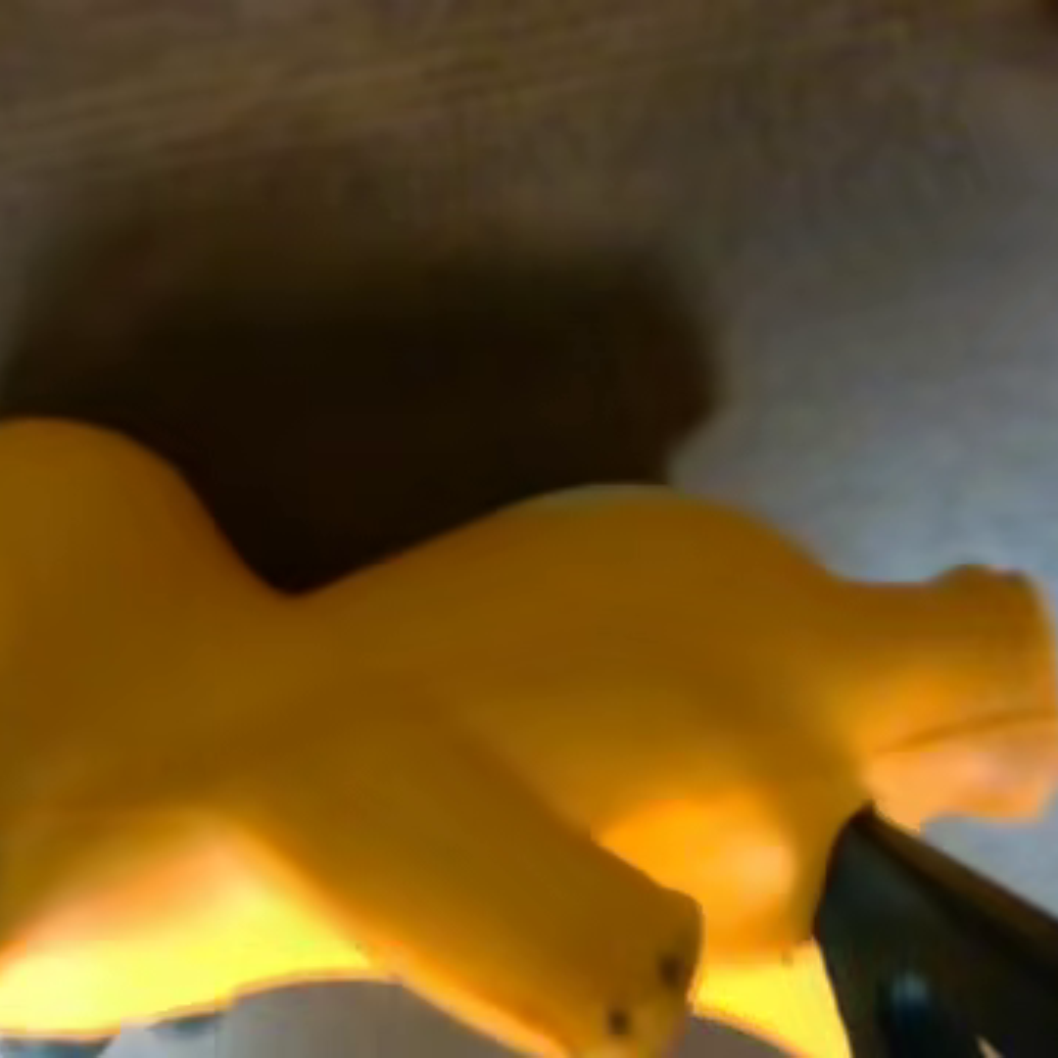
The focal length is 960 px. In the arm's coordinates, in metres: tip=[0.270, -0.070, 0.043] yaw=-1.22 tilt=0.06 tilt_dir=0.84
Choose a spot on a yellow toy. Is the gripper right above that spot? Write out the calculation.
Yellow toy: at (424, 777)
Spot straight below the gripper: (397, 869)
Gap right in the image ≈ 0.003 m
Gap up in the image ≈ 0.016 m
Image right, in the arm's axes = (cos(yaw), sin(yaw)) = (cos(-1.22), sin(-1.22)) = (0.344, -0.939)
Image up, in the arm's axes = (-sin(yaw), cos(yaw)) = (0.939, 0.344)
Move = gap right * image right + gap up * image up = 0.003 * (0.344, -0.939) + 0.016 * (0.939, 0.344) = (0.016, 0.003) m
Target = tip + move = (0.270, -0.070) + (0.016, 0.003) = (0.286, -0.067) m
Length of the move = sqrt(0.016^2 + 0.003^2) = 0.016 m
Lined up (within 0.02 m)? 0.016 < 0.02, so yes
